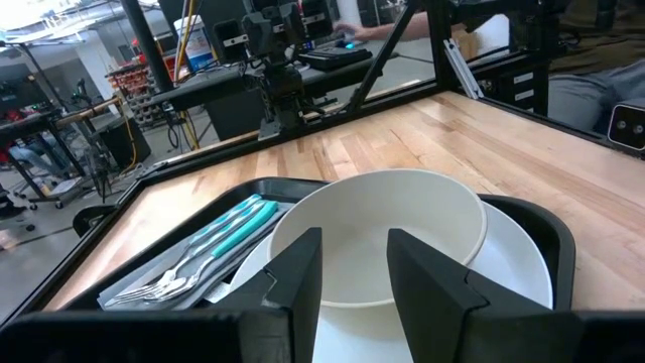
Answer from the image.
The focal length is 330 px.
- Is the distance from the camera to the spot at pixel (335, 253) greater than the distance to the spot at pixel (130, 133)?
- no
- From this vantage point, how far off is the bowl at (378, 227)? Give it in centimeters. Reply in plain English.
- About 33.8 cm.
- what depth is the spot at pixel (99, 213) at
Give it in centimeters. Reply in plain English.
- Somewhere near 60.5 cm.
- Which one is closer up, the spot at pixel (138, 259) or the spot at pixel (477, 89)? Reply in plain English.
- The spot at pixel (138, 259) is closer to the camera.
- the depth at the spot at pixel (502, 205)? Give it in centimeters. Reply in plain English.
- That's 31.5 cm.
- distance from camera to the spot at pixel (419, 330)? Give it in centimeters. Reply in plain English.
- 8.0 cm.
